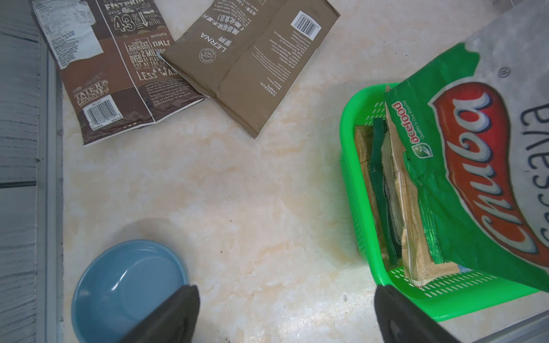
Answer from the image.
Which direction, left or right, would a camera pan that heads away from the green bag at (469, 109)?

Left.

Where would the green basket at (456, 294) land, top or bottom, once the image is given a quarter-turn clockwise?

Bottom.

